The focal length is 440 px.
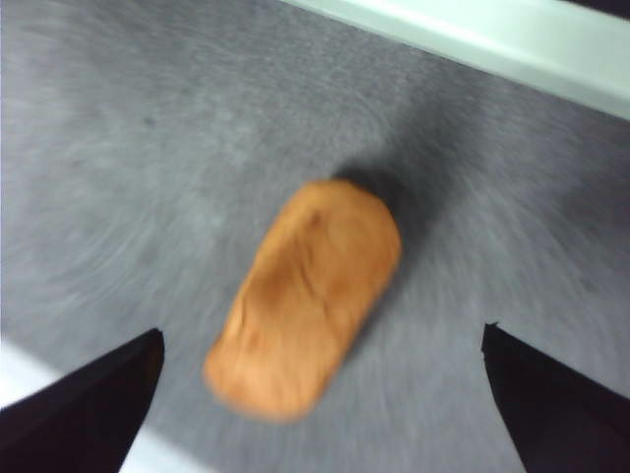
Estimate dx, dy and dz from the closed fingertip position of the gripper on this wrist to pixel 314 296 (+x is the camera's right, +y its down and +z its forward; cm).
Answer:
(-0.4, -0.9, 2.3)

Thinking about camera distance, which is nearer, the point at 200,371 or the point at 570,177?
the point at 570,177

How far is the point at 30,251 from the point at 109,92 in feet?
0.312

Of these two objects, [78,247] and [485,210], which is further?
[78,247]

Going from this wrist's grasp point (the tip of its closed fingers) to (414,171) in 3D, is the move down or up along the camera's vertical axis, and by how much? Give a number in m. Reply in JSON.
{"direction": "up", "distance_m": 0.055}

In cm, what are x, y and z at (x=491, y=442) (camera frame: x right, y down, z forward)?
(6.8, 8.4, 18.0)

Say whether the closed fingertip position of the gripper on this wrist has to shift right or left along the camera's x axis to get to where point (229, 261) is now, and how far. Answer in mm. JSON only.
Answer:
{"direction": "left", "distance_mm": 44}

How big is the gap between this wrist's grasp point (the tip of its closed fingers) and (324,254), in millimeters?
33

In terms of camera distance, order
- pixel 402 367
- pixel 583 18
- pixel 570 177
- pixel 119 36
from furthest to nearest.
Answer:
pixel 119 36 > pixel 402 367 > pixel 570 177 > pixel 583 18

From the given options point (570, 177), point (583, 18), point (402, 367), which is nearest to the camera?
point (583, 18)

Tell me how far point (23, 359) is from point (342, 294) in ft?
0.655

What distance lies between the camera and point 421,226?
7.18 inches

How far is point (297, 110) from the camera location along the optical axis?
7.59 inches

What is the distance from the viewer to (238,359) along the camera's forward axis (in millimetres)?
156

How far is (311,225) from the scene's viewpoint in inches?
5.94

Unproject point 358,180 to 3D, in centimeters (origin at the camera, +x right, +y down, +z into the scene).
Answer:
(1.5, -2.3, 18.8)

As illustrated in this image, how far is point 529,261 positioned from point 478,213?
0.086 feet

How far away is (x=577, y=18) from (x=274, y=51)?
0.392 ft

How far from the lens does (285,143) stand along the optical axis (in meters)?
0.195

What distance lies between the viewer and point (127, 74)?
21.3cm

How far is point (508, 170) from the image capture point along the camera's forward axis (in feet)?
0.567

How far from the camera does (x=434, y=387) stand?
0.185m

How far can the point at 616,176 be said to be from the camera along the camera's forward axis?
163 millimetres

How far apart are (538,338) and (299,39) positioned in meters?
0.156

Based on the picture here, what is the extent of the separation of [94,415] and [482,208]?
0.147m

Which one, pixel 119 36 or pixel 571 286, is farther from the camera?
pixel 119 36

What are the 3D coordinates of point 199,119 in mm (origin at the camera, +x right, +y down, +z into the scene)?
(-57, -53, 205)
